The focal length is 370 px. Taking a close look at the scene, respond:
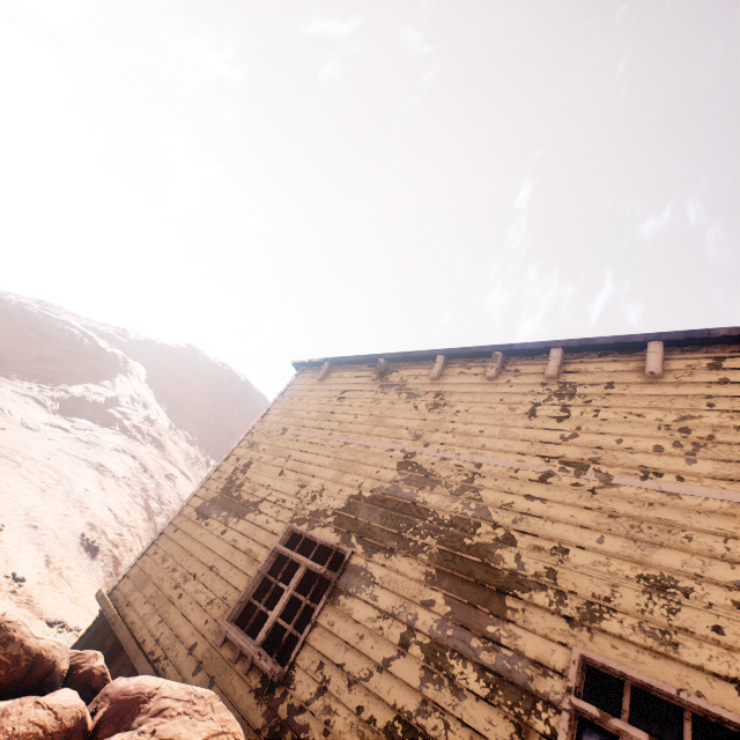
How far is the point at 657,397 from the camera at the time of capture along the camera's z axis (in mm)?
4383

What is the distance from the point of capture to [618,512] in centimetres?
364

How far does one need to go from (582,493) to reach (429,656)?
7.40ft

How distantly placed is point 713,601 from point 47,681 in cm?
466

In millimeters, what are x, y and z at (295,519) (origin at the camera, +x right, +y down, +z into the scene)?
(-1167, 2343, 5789)

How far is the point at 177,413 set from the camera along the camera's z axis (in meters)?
37.0

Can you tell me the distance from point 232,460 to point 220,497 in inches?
39.7

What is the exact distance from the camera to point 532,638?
3.24 meters

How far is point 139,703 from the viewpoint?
7.38ft

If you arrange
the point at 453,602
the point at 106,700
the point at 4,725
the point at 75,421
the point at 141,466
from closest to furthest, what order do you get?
the point at 4,725 < the point at 106,700 < the point at 453,602 < the point at 141,466 < the point at 75,421

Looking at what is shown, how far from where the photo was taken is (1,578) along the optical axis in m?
7.66

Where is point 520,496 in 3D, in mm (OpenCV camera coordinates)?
(1746, 1465, 4281)

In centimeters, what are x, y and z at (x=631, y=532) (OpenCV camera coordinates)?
(246, 152, 347)

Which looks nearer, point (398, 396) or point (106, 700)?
point (106, 700)

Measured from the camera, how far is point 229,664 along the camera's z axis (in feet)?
14.7

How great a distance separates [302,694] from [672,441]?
4683 mm

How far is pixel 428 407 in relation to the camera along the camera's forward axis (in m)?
6.25

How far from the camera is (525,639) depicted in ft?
10.7

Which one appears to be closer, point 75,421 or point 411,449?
point 411,449

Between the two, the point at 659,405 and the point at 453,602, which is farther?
the point at 659,405

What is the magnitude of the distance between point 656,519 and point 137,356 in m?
47.2

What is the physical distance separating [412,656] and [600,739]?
1.55 metres

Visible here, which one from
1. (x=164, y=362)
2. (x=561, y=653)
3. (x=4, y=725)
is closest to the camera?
(x=4, y=725)
